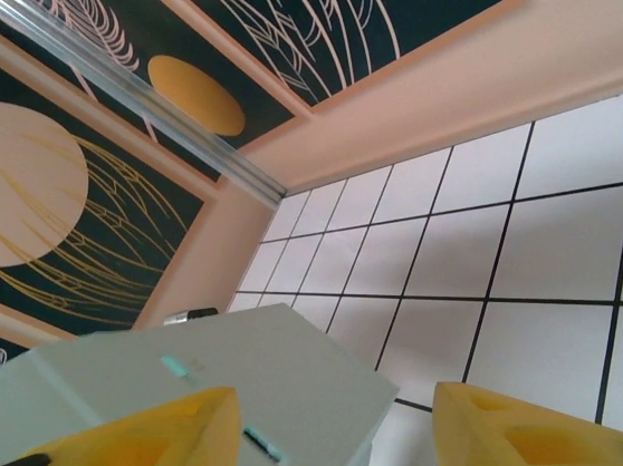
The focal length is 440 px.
point (550, 274) depth - 13.1 inches
point (489, 236) distance to camera - 15.8 inches
depth excess of point (406, 56) over point (442, 431) - 15.7 inches
point (489, 236) ↔ point (406, 56) distance - 8.7 inches
lens-to-point (534, 382) distance - 11.7 inches
depth at point (315, 151) - 28.8 inches
